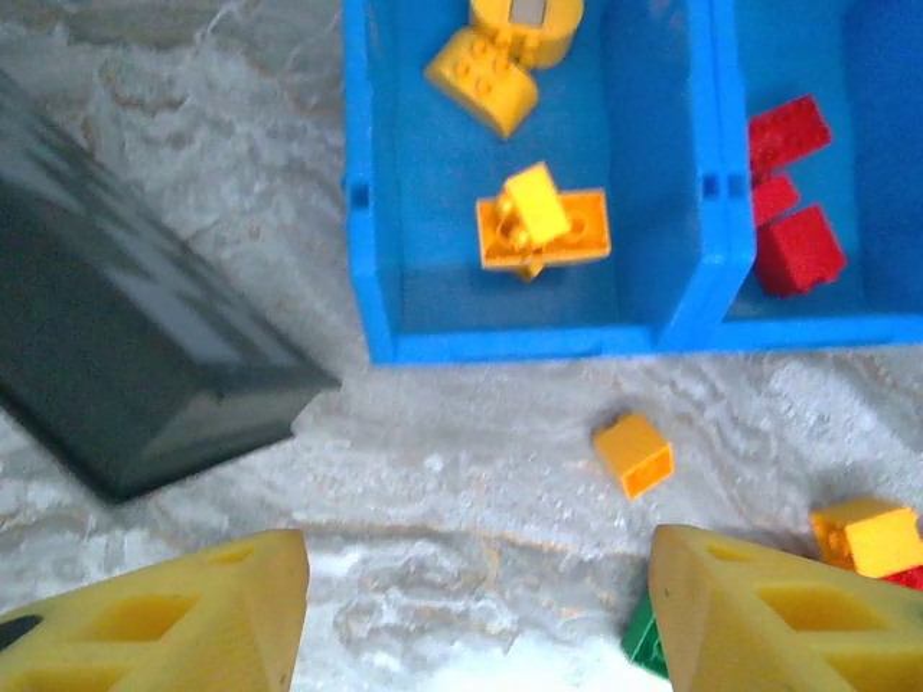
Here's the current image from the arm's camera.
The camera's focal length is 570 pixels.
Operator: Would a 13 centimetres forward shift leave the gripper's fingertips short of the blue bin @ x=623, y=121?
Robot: yes
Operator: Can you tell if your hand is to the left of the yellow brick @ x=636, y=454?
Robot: yes
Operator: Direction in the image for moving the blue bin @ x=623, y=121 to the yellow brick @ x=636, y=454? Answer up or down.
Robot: down
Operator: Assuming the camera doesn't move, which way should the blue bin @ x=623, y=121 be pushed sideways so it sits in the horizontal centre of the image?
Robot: left
